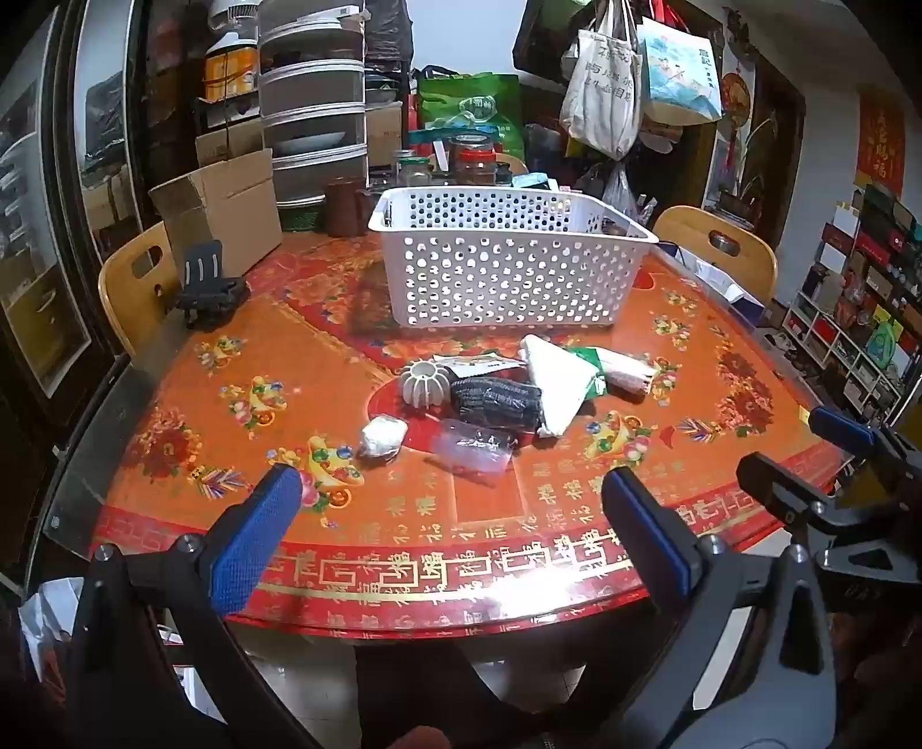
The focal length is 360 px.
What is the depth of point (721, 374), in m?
0.34
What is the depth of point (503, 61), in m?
1.11
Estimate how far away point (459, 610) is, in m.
0.17
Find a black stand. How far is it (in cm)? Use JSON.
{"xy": [211, 287], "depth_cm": 38.5}
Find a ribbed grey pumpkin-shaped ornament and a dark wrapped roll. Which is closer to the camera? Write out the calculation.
Ribbed grey pumpkin-shaped ornament: pixel (423, 388), depth ~ 28.0 cm
Dark wrapped roll: pixel (495, 401), depth ~ 25.2 cm
Comparison: 25.2 < 28.0
Closer to the camera: dark wrapped roll
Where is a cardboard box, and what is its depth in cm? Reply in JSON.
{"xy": [222, 208], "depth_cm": 42.1}
